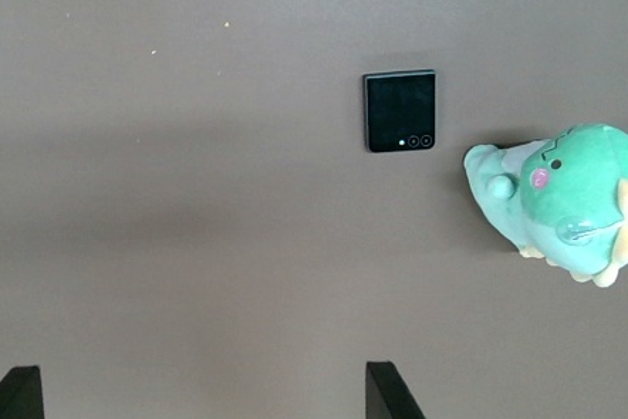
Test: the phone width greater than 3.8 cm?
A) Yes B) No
A
